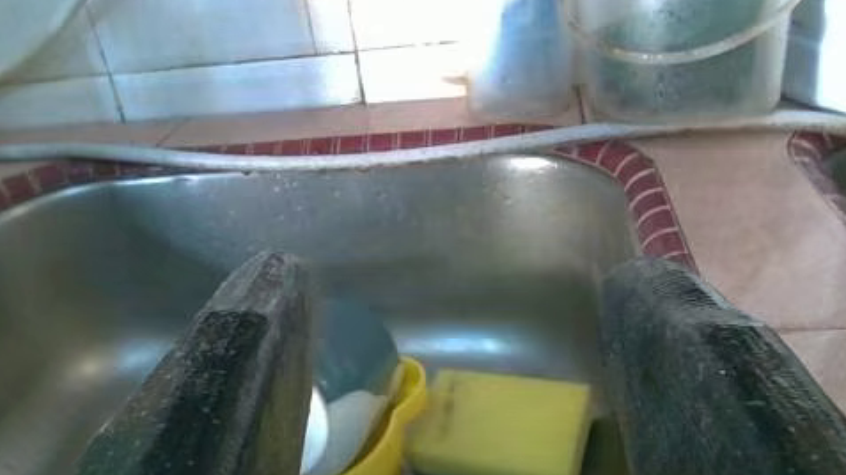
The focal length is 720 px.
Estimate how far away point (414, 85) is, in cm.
50.0
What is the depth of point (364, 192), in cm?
44.5
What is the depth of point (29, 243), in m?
0.461
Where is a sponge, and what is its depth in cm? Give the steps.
Location: (506, 431)
Endpoints: (425, 414), (584, 447)
Apparent span = √((584 - 425)² + (447 - 414)²) = 162 px
True span ≈ 8.9 cm
Depth = focal length × true span / apparent span = 720 × 8.9 / 162 = 39.6 cm
